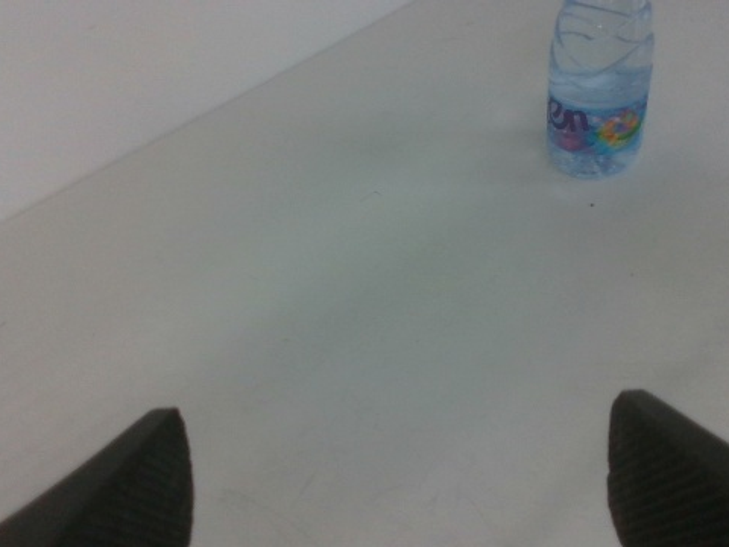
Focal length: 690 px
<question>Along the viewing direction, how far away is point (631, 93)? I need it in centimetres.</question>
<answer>43cm</answer>
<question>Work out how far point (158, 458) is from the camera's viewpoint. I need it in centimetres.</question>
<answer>10cm</answer>
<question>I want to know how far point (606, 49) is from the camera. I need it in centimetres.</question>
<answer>40cm</answer>
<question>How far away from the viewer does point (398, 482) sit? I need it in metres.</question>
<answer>0.34m</answer>
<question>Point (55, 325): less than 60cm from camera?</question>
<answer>yes</answer>
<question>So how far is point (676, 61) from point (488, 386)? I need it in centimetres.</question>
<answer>36cm</answer>
